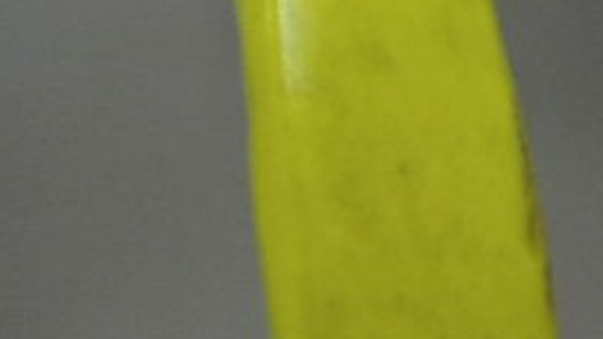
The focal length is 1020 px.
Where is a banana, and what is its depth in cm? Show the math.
Position in the image: (393, 189)
Edges: (252, 138), (517, 114)
Size in pixels = √((517 - 252)² + (138 - 114)²) = 266 px
Real size ≈ 3.3 cm
Depth = focal length × real size / size in pixels = 1020 × 3.3 / 266 = 12.7 cm
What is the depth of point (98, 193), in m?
0.44
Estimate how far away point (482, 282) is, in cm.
11.9
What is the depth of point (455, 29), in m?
0.12
